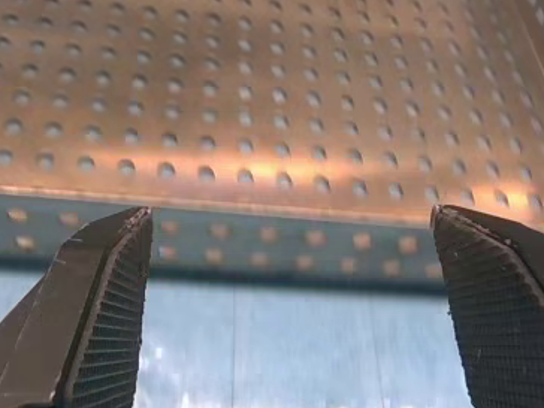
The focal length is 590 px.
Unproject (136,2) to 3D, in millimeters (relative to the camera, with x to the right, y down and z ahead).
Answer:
(-65, -97, 274)

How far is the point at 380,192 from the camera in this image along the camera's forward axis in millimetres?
242

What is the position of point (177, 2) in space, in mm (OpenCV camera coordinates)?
(-46, -99, 280)

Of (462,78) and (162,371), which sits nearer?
(162,371)

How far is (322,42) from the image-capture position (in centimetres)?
28.4

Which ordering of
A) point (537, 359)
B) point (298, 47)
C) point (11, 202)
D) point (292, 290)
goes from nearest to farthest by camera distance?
point (537, 359) → point (11, 202) → point (292, 290) → point (298, 47)

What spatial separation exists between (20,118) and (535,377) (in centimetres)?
20.4

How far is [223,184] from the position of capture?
0.228 meters

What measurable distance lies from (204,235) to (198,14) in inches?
5.31

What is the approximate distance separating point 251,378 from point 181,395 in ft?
0.076

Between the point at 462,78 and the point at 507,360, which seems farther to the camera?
the point at 462,78

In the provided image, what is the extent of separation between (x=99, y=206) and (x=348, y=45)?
6.45 inches

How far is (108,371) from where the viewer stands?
0.246 ft

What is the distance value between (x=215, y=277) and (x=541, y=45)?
0.693 feet

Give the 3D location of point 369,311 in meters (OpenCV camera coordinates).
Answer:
(0.035, 0.038, 0.217)

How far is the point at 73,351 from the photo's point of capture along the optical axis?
67mm

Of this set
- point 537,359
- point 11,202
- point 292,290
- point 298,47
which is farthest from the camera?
point 298,47

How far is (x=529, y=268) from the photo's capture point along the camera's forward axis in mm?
81

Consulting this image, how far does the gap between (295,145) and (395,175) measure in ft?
0.142

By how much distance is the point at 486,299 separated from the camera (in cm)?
8.9

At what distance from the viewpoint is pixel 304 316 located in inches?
8.29

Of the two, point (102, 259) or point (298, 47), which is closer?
point (102, 259)

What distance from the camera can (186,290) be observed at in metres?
0.206
